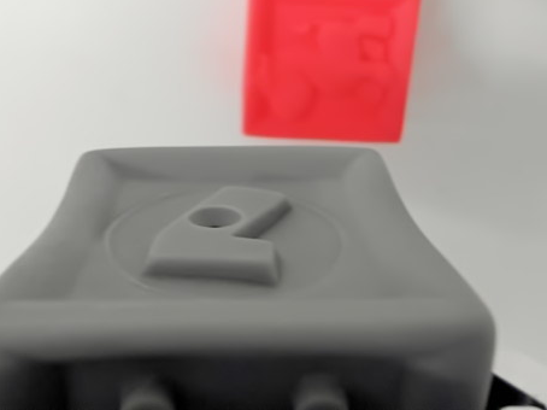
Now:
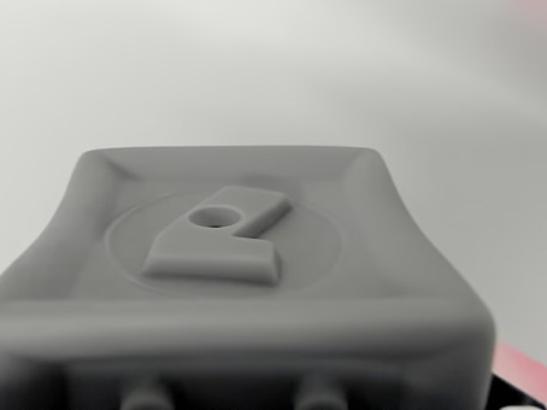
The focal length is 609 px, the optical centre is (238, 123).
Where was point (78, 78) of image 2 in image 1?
out of view
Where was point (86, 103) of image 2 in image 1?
out of view
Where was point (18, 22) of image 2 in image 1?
out of view
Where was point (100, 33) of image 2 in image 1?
out of view
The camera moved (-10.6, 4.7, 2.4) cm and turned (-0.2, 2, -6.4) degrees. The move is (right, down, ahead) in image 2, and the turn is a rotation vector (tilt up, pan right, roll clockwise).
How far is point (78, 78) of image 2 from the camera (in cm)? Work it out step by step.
Match in image 1: out of view, so can't triangulate
Depth ≈ 24.3 cm
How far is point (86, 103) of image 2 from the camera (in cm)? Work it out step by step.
Match in image 1: out of view, so can't triangulate
Depth ≈ 24.6 cm
